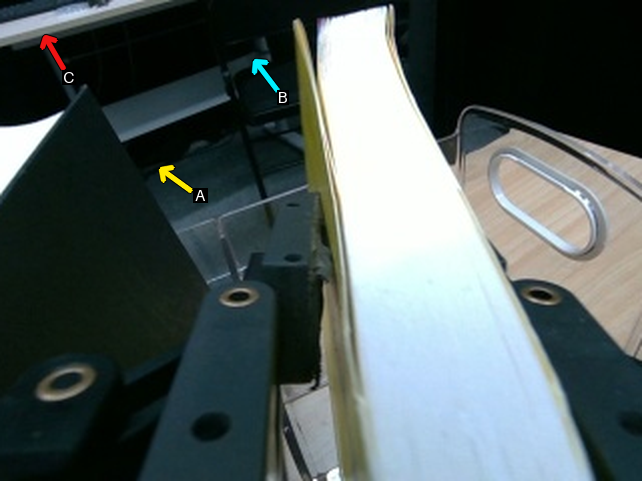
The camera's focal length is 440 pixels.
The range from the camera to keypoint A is 202.0 cm.
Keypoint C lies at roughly 111.4 cm from the camera.
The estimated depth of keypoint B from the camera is 175.1 cm.
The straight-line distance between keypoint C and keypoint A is 92.5 cm.
